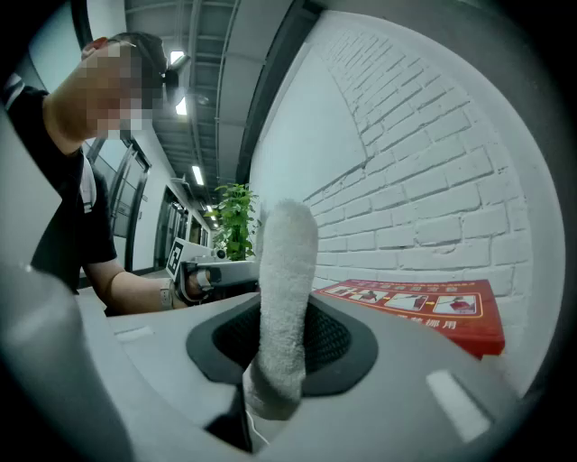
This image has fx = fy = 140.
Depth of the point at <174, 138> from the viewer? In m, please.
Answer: 2.25
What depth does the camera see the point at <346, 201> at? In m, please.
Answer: 0.52
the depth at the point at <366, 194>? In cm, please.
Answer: 44
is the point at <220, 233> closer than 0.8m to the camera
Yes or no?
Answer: No.
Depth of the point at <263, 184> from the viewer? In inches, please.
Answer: 72
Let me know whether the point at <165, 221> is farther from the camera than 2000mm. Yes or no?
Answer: Yes.
